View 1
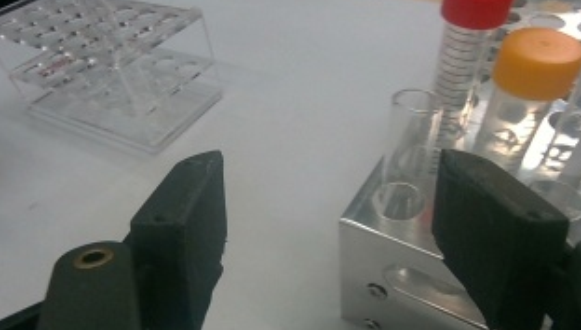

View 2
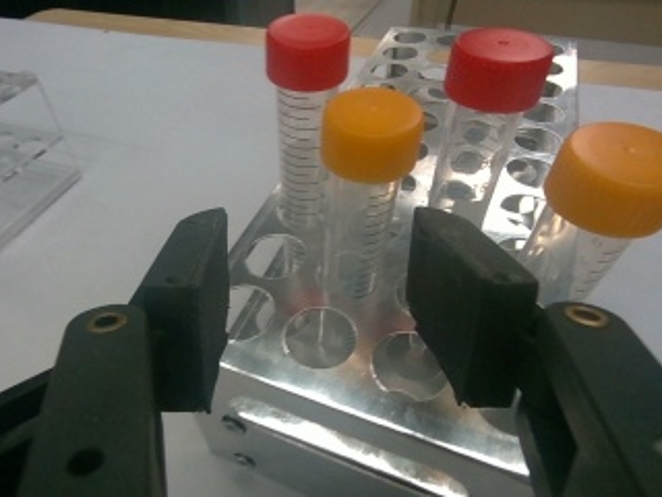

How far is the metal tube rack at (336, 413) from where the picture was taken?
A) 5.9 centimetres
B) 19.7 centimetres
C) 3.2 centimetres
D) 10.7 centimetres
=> D
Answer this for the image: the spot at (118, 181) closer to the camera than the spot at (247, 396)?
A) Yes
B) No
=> B
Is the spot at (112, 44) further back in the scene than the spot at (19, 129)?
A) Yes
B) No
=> A
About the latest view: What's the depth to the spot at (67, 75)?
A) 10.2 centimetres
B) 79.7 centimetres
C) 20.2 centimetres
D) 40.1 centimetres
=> D
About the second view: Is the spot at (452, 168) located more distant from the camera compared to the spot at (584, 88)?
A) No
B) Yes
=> A
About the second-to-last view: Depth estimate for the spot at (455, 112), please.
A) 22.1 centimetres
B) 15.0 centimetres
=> B
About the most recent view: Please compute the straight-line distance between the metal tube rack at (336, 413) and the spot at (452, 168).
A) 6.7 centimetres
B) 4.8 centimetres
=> A
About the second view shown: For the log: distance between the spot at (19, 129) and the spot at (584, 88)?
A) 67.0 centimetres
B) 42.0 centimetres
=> B
